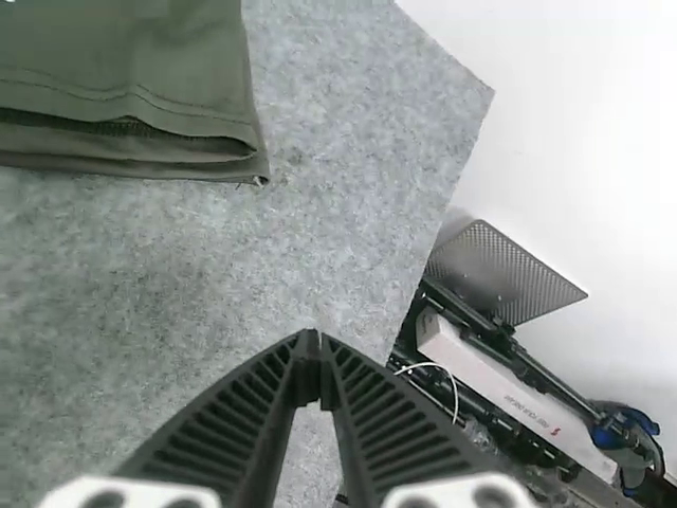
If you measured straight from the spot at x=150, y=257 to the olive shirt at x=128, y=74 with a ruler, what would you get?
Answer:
around 77 millimeters
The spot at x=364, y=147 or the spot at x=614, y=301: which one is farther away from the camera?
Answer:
the spot at x=614, y=301
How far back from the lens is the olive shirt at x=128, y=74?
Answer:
around 201 millimeters
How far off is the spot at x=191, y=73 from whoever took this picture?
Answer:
around 218 millimeters
